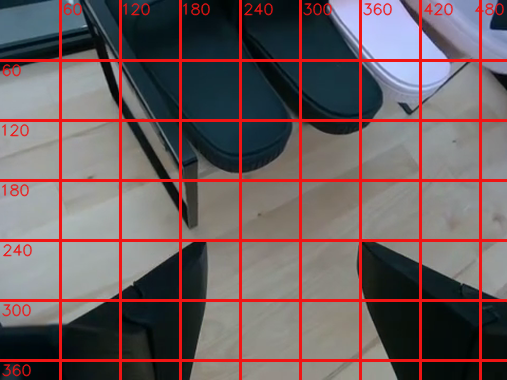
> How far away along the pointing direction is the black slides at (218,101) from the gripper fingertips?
16 centimeters ahead.
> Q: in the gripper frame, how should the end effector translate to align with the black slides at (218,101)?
4 centimeters to the left and 3 centimeters up in the gripper's own frame.
